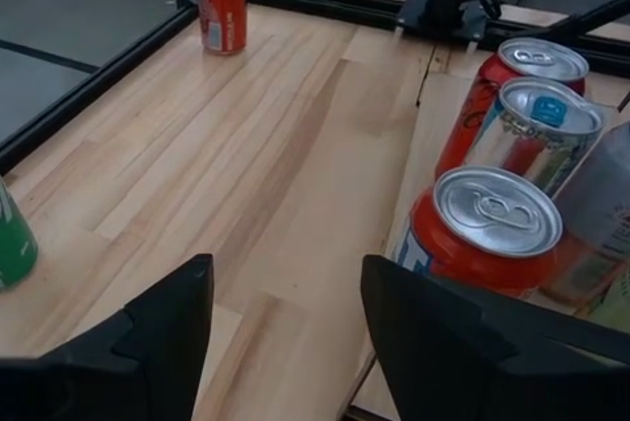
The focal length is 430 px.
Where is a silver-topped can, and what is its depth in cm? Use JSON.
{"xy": [543, 125], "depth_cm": 21.7}
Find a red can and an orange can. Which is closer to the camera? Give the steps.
Red can: at (224, 20), depth ≈ 57.4 cm
Orange can: at (483, 229), depth ≈ 18.6 cm
Compare the depths: 18.6 < 57.4
Answer: orange can
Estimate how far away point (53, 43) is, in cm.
231.5
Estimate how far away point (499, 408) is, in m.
0.06
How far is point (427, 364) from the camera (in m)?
0.07
